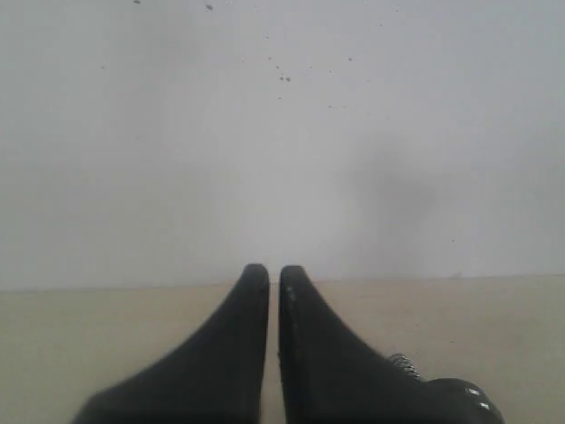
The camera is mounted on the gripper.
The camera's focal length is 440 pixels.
**Nearer to camera: the spot at (x=473, y=362), or the spot at (x=399, y=158)? Tell me briefly.**
The spot at (x=473, y=362) is nearer the lens.

**Is the spot at (x=462, y=342) out past 100 centimeters from the camera? (Y/N)**
N

**Depth to the spot at (x=134, y=245), please. Report lengths in cm. Tell me briefly.**
Estimated at 61.3 centimeters.

